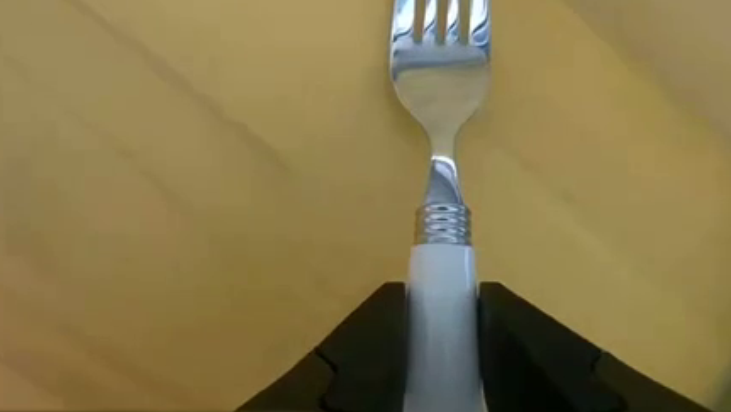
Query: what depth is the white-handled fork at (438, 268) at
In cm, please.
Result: 10.3 centimeters
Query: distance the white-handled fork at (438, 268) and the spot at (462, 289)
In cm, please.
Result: 0.6 centimeters
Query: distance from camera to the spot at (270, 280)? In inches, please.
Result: 4.9 inches
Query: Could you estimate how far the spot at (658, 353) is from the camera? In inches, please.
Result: 5.5 inches
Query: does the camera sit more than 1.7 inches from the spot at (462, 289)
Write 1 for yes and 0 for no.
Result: 1
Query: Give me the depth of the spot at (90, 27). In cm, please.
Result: 12.0 centimeters
